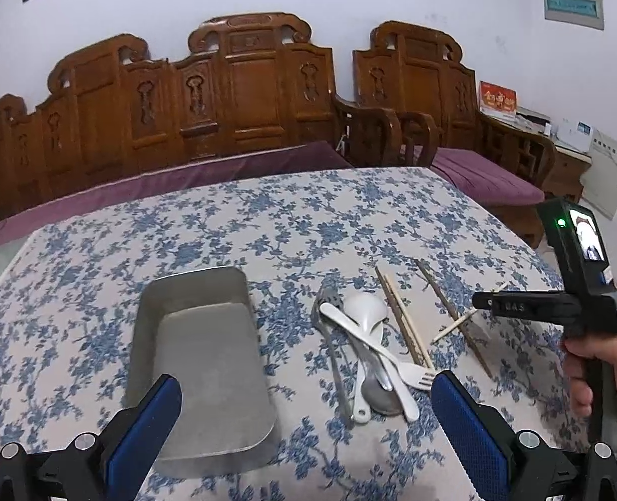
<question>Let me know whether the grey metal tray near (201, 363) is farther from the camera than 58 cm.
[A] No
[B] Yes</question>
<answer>[A] No</answer>
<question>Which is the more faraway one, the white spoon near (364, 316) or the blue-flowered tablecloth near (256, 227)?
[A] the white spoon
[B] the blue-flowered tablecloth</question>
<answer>[B] the blue-flowered tablecloth</answer>
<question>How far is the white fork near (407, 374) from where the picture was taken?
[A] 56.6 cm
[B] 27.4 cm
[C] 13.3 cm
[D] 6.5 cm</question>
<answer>[B] 27.4 cm</answer>
